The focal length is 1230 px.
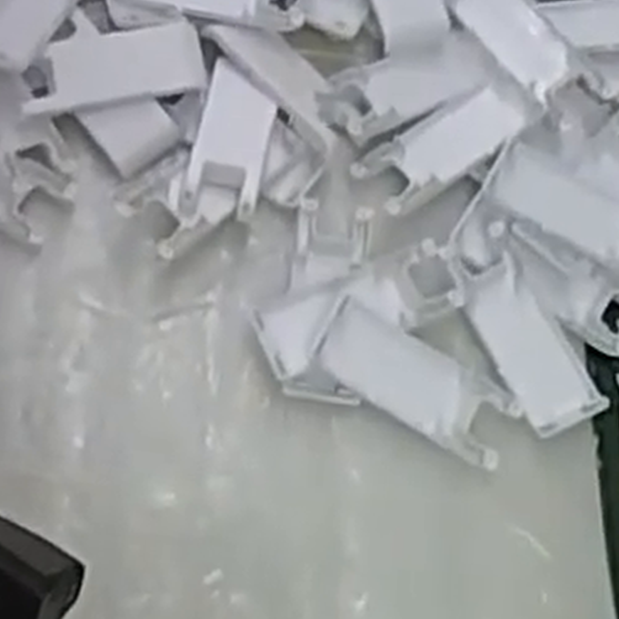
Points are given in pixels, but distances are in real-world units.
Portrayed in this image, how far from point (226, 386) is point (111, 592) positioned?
109 mm

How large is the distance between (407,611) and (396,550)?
27 millimetres

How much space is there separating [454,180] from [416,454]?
0.147m

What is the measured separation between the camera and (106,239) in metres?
0.626

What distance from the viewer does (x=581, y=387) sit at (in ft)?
2.066

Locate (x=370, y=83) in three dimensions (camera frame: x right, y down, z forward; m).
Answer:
(0.033, -0.122, 0.659)

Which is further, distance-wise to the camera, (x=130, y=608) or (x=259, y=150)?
(x=259, y=150)

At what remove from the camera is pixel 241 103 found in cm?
64.2

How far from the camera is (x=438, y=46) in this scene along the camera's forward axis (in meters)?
0.671

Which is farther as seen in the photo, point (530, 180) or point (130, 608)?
point (530, 180)

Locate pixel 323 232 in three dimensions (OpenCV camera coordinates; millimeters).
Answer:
(7, -40, 639)

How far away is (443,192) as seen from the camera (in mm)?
648

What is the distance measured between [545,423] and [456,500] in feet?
0.194

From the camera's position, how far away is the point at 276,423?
60.0 cm

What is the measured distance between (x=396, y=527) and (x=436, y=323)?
100mm

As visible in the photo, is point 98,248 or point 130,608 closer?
point 130,608

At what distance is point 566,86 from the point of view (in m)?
0.671

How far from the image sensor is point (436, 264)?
628 millimetres

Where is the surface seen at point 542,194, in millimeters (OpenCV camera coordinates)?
(121, -61, 649)

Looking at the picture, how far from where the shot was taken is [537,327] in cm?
63.5

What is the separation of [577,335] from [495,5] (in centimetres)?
18.6
